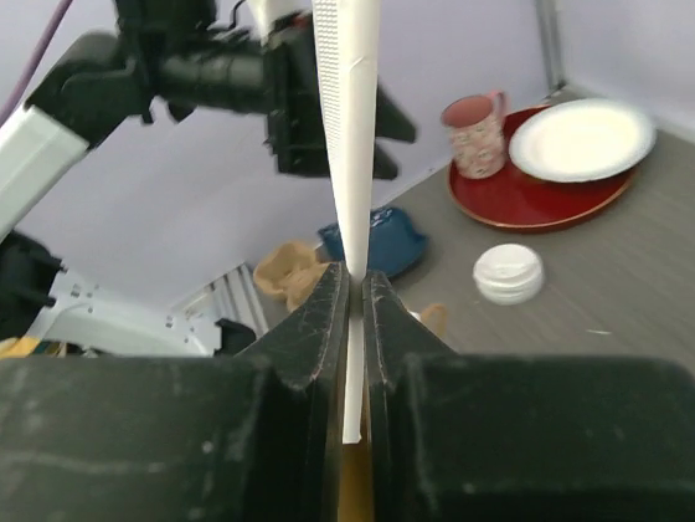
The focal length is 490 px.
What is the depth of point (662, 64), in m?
0.75
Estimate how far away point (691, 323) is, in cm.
54.7
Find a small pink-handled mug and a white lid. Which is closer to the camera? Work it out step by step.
Small pink-handled mug: at (474, 118), depth ≈ 77.7 cm
White lid: at (506, 272), depth ≈ 65.3 cm
Compare the depths: 65.3 < 77.7
Closer to the camera: white lid
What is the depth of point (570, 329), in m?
0.60
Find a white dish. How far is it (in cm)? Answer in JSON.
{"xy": [583, 139], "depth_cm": 77.9}
